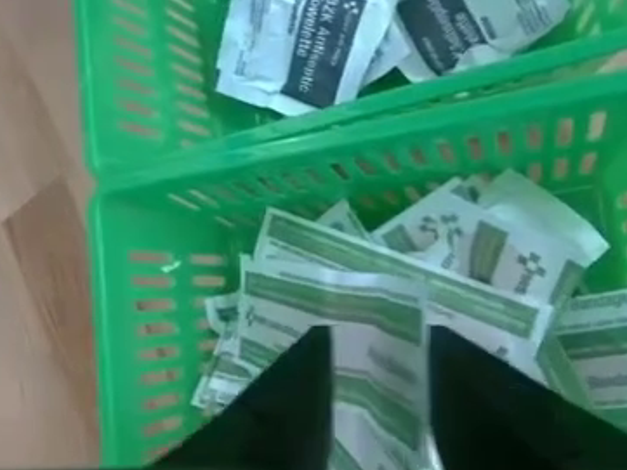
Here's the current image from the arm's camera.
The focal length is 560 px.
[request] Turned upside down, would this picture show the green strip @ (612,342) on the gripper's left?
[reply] yes
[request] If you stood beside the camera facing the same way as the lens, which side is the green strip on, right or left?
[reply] right
